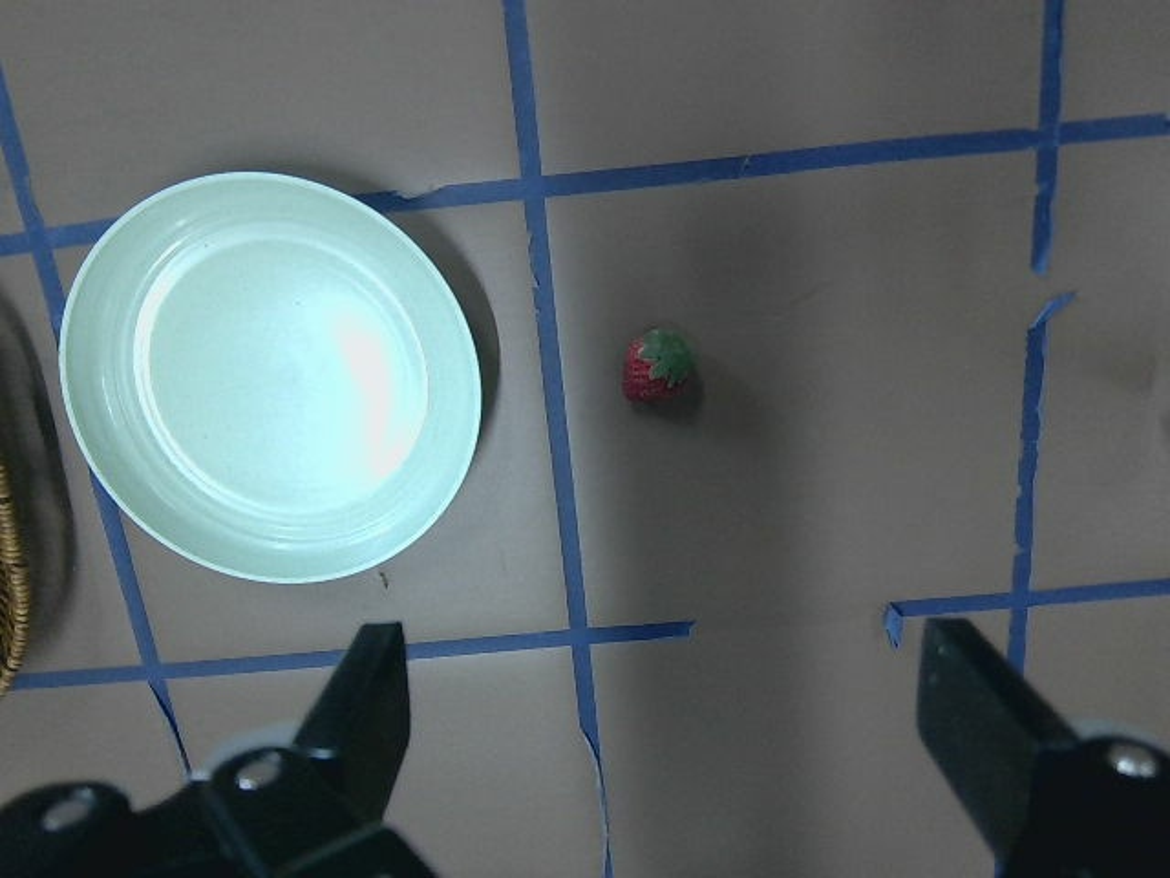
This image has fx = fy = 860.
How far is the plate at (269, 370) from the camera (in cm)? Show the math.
Actual span: about 19.4 cm
Edge pixels: (63, 377), (478, 377)
Span in the image = 478 - 63 = 415 px
Distance from the camera = focal length * actual span / span in the image = 860 * 19.4 / 415 = 40.2 cm
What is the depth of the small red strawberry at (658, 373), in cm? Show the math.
Actual span: about 3.4 cm
Edge pixels: (658, 330), (658, 399)
Span in the image = 399 - 330 = 69 px
Distance from the camera = focal length * actual span / span in the image = 860 * 3.4 / 69 = 42.4 cm
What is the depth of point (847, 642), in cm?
46.7
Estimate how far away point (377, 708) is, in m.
0.127
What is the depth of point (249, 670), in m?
0.471
